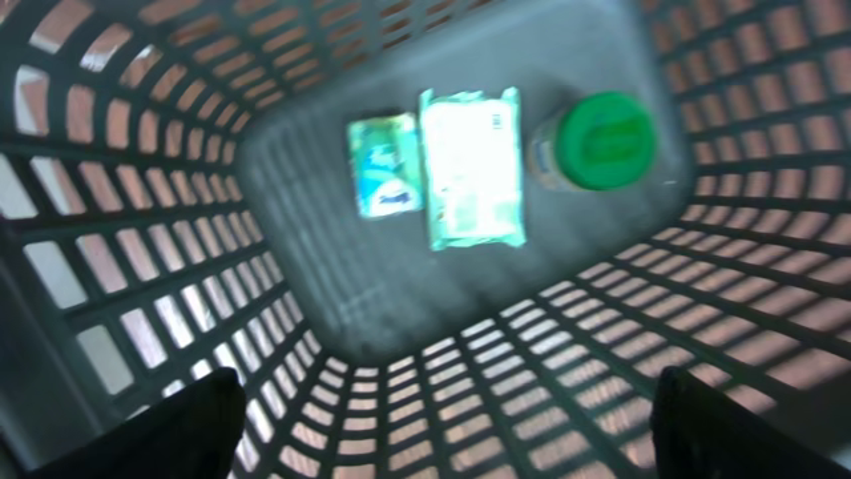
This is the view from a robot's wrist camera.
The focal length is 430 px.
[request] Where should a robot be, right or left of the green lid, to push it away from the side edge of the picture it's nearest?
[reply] right
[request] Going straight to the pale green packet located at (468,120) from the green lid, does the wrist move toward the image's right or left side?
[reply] left
